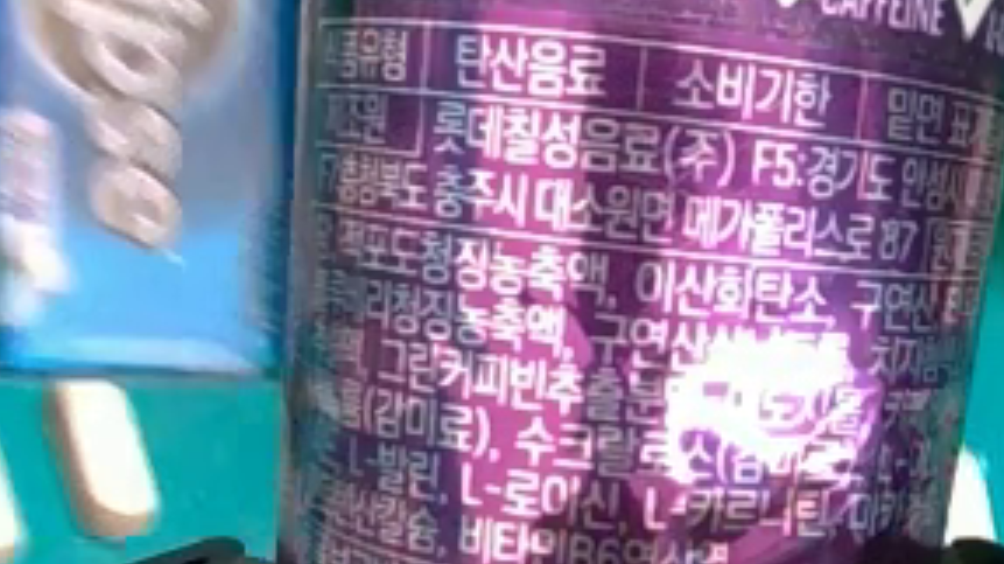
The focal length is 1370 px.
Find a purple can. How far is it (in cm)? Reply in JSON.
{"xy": [617, 341], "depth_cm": 9.0}
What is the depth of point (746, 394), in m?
0.09
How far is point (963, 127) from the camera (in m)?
0.10
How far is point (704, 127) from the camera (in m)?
0.09
